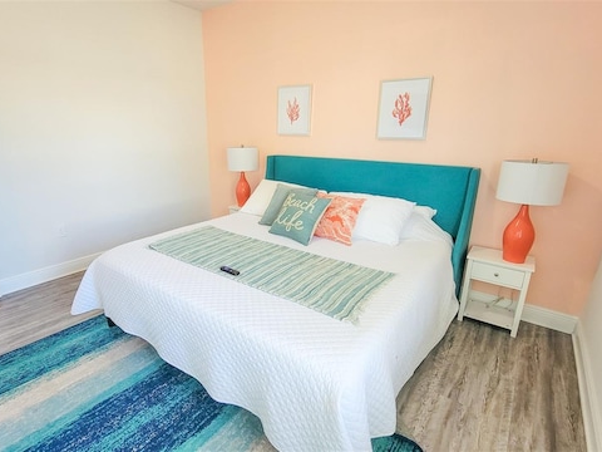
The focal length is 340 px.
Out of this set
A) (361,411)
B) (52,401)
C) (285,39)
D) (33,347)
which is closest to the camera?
(361,411)

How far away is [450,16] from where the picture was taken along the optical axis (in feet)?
8.16

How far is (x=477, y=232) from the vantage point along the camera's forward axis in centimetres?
272

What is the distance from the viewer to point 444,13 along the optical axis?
251cm

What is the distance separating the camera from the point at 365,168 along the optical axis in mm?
2975

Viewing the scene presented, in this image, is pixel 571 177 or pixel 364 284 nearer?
pixel 364 284

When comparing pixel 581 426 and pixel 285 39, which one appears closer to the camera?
pixel 581 426

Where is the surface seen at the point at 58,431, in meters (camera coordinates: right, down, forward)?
(-1.14, 0.96, 1.48)

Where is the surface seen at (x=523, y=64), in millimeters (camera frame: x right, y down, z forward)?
(1434, -1052, 2332)

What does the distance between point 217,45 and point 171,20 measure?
53 cm

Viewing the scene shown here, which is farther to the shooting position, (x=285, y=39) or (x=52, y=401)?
(x=285, y=39)

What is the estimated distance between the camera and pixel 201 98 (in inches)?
154

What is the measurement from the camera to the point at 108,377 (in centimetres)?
182

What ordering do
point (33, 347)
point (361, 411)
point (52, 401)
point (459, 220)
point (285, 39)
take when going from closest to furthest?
point (361, 411) → point (52, 401) → point (33, 347) → point (459, 220) → point (285, 39)

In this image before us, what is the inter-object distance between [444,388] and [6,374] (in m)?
2.48

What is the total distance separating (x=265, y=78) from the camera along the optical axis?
3447 millimetres

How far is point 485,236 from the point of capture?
269 cm

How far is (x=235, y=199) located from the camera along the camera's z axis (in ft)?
13.5

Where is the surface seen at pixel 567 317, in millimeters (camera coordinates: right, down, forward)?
(1837, 632, 2521)

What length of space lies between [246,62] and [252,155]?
998mm

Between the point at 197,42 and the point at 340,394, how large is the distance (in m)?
3.93

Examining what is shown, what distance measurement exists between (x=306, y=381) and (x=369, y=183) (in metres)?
2.07

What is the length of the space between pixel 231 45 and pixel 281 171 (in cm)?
149
